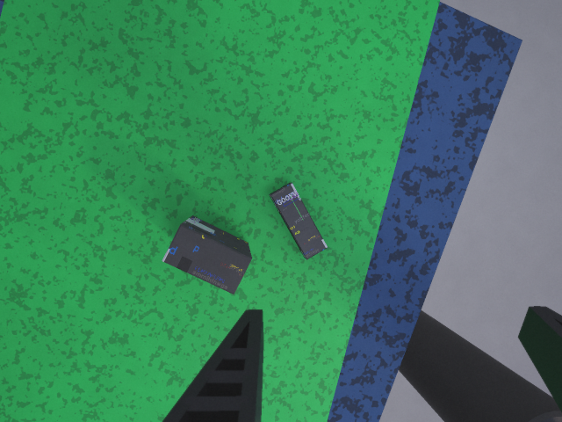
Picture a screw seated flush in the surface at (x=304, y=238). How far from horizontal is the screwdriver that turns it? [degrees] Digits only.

90

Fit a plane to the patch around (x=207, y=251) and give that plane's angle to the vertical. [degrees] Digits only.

90

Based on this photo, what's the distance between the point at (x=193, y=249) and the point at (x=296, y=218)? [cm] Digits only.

9.0

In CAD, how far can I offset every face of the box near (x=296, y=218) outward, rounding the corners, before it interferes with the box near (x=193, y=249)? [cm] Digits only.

3.2

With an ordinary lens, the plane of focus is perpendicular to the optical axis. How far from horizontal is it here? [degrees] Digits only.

8

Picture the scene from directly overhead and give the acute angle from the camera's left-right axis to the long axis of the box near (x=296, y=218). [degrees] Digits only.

61

